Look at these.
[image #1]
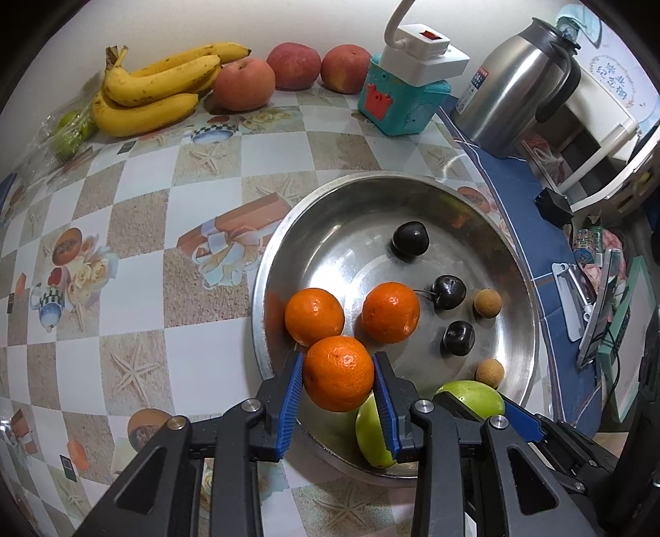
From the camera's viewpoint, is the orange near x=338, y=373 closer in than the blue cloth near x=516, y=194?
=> Yes
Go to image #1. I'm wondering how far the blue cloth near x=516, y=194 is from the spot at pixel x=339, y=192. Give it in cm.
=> The distance is about 29.6 cm.
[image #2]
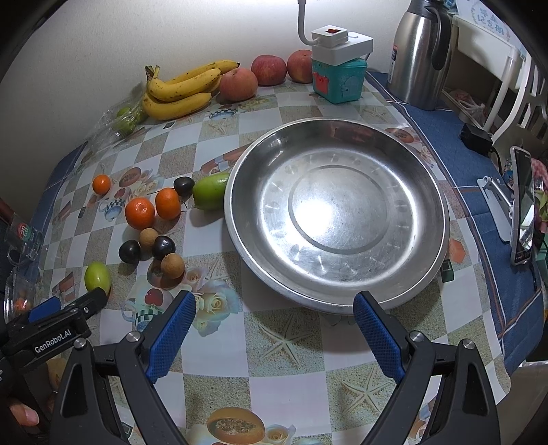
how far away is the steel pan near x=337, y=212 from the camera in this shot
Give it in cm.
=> Looks like 21.4 cm.
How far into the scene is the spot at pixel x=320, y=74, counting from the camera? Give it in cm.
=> Maybe 27.4 cm.
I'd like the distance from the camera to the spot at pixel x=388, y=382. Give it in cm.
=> Roughly 13.2 cm from the viewpoint.
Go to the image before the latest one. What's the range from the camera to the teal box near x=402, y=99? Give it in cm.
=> Estimated at 20.1 cm.
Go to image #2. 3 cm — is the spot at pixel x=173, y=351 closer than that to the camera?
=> No
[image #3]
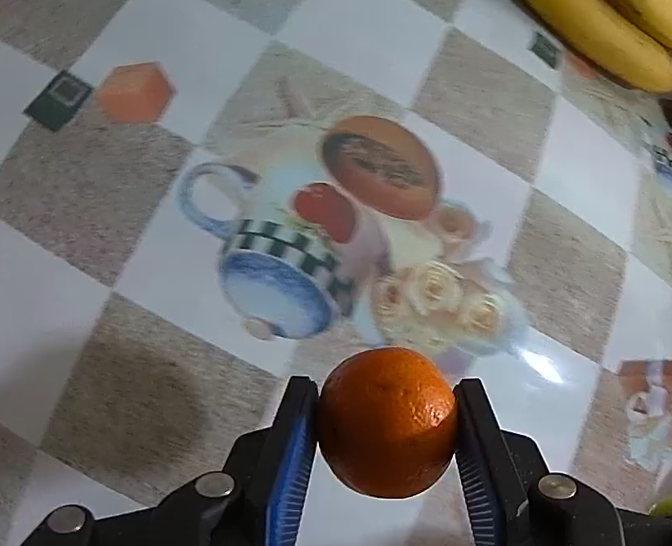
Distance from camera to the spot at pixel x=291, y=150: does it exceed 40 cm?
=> No
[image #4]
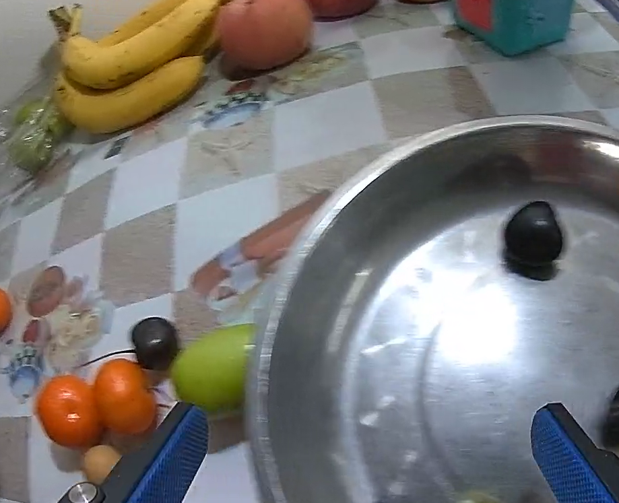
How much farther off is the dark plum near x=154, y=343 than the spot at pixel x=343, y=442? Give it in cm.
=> Roughly 3.8 cm.
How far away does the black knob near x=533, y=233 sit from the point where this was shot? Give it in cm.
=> Estimated at 15.2 cm.
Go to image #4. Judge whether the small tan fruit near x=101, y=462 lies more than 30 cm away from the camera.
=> No
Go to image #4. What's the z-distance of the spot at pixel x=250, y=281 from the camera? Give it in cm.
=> Looks like 20.9 cm.
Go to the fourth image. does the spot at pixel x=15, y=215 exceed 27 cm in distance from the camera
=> Yes
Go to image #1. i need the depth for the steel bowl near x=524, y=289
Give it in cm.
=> Around 18.4 cm.
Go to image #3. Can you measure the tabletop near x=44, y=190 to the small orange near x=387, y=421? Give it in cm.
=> I get 14.5 cm.
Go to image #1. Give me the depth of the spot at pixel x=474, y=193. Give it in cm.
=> Depth: 25.3 cm.
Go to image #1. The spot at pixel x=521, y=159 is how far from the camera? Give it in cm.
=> 34.1 cm or so.
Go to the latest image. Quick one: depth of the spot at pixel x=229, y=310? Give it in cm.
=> I'd say 20.5 cm.
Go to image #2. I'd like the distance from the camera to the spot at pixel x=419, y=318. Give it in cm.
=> It's about 15.4 cm away.
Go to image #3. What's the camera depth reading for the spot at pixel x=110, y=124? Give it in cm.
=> Roughly 17.2 cm.
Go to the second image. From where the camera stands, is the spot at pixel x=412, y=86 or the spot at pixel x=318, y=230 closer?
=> Pretty sure it's the spot at pixel x=318, y=230.
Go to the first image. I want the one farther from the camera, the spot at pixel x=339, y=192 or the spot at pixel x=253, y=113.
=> The spot at pixel x=253, y=113 is further away.
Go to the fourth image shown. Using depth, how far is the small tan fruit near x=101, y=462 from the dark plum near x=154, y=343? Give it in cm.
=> I'd say 6.8 cm.
